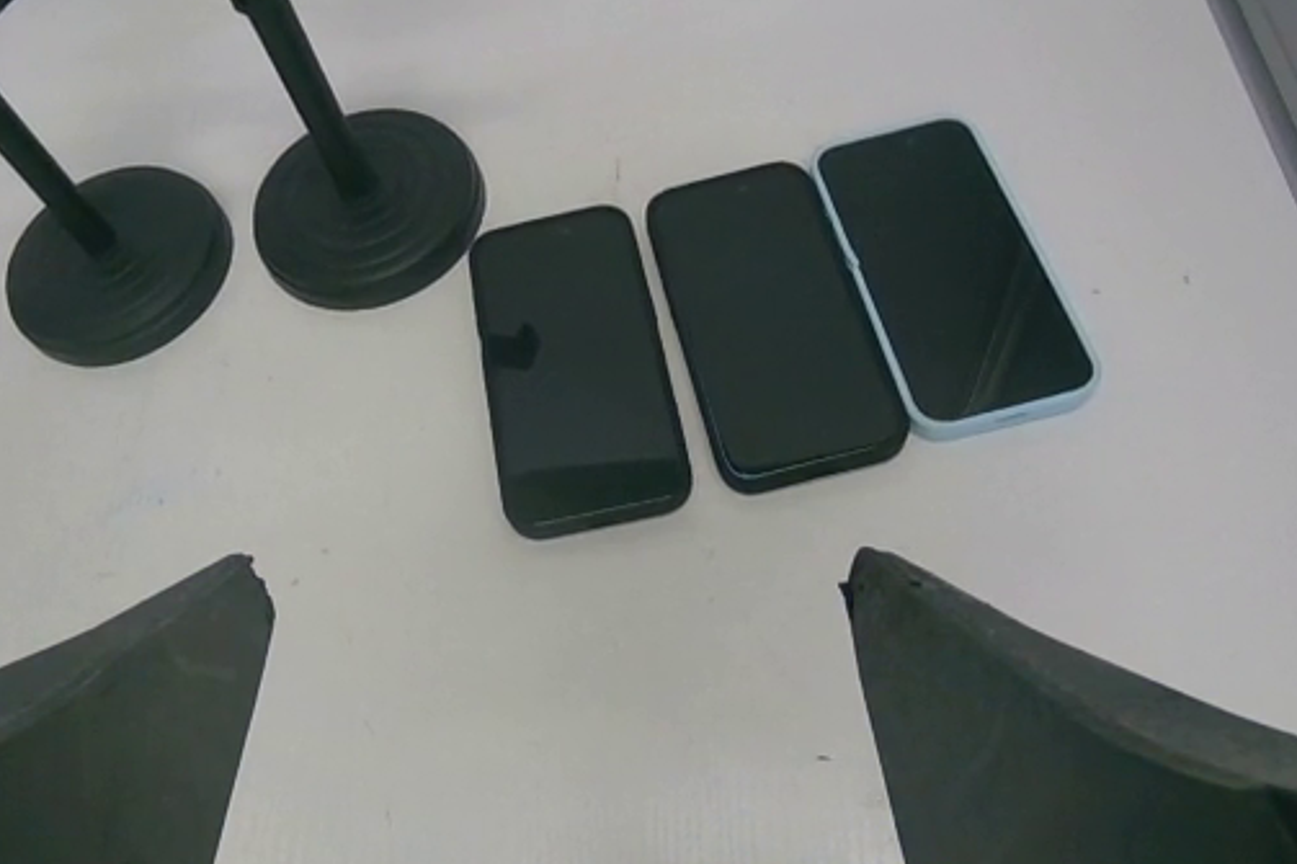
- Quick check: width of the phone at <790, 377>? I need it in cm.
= 7.4
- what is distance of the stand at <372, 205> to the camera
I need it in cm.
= 46.6
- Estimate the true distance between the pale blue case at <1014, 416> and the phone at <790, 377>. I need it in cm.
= 8.5
